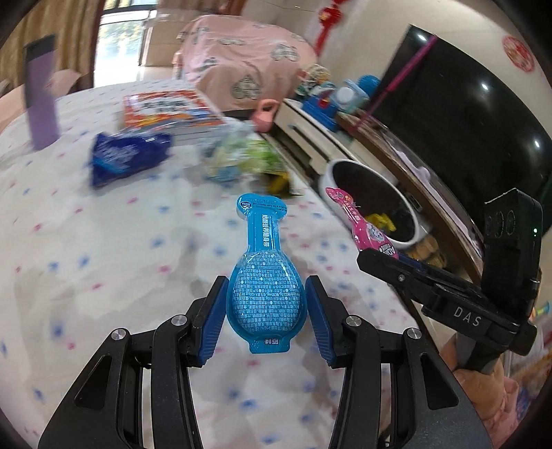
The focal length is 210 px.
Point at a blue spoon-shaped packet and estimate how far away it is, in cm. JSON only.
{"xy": [264, 276], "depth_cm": 10.8}
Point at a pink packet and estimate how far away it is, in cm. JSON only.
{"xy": [359, 221], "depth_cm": 16.1}
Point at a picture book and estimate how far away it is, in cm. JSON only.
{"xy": [166, 107], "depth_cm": 29.9}
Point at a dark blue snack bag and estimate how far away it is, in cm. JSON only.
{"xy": [124, 159], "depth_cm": 19.1}
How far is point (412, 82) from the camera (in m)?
0.73
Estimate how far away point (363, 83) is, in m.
1.01
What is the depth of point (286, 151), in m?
1.42
